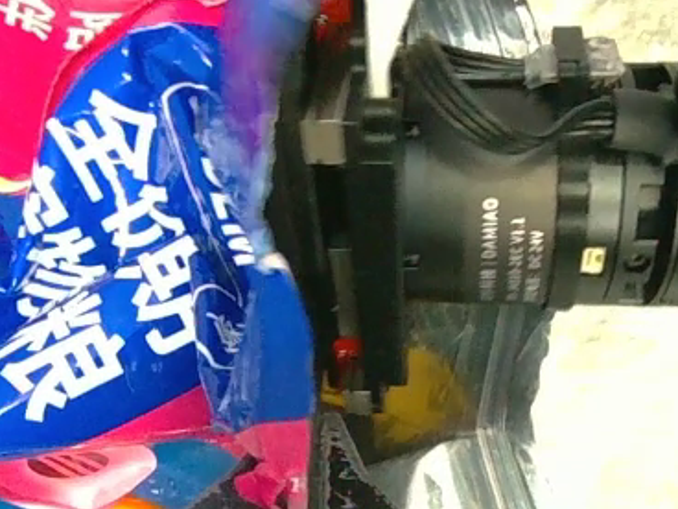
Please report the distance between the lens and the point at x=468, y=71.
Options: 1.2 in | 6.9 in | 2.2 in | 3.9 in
6.9 in
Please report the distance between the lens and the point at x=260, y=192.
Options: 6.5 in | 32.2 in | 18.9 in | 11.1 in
6.5 in
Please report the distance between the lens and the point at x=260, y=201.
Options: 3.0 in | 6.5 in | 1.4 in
6.5 in
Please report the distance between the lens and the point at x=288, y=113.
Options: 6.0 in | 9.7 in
6.0 in
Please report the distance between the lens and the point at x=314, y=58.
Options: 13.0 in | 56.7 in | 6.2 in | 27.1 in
6.2 in
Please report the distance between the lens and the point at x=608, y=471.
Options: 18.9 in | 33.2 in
18.9 in
